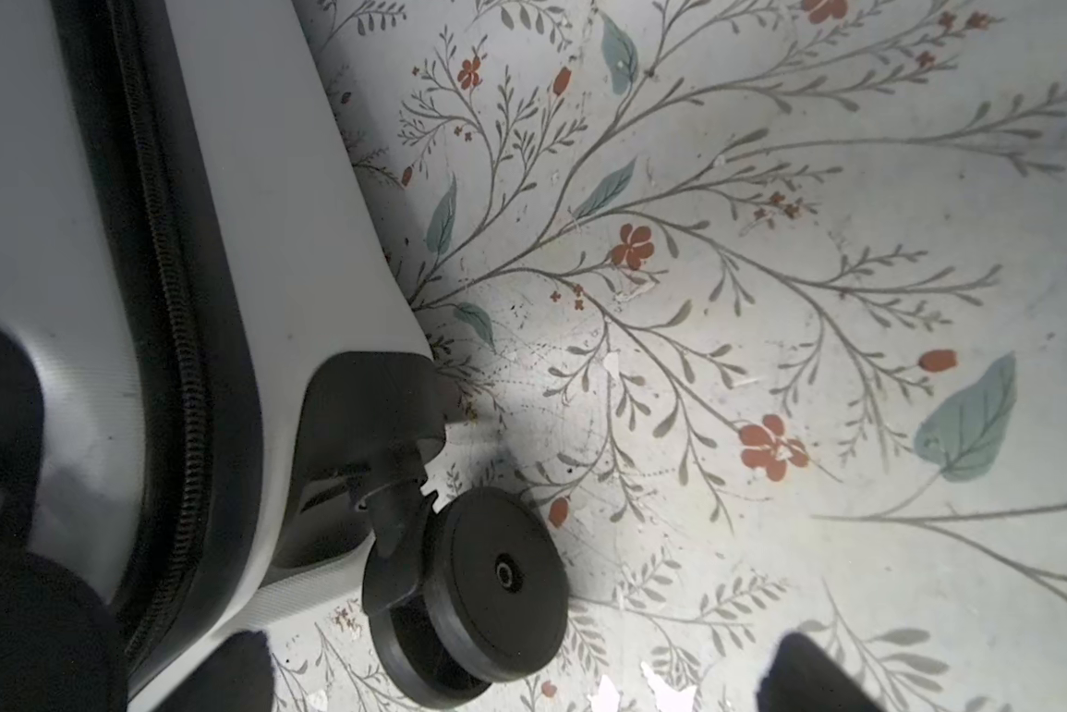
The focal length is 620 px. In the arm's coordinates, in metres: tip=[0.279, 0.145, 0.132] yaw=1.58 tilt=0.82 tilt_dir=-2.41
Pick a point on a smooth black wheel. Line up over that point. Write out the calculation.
Smooth black wheel: pixel (491, 579)
Going straight down, the gripper lands at: (737, 526)
Offset right in the picture ≈ -0.065 m
Offset up in the picture ≈ -0.015 m
Picture right, in the arm's axes = (cos(yaw), sin(yaw)) = (cos(1.58), sin(1.58)) = (-0.009, 1.000)
Picture up, in the arm's axes = (-sin(yaw), cos(yaw)) = (-1.000, -0.009)
Move = offset right × picture right + offset up × picture up = -0.065 × (-0.009, 1.000) + (-0.015) × (-1.000, -0.009) = (0.016, -0.065) m
New position = tip + move = (0.279, 0.145) + (0.016, -0.065) = (0.295, 0.080) m
Distance to move = √(0.016² + (-0.065)²) = 0.067 m
Lined up before the move (within 0.02 m)? 0.067 ≥ 0.02, so no
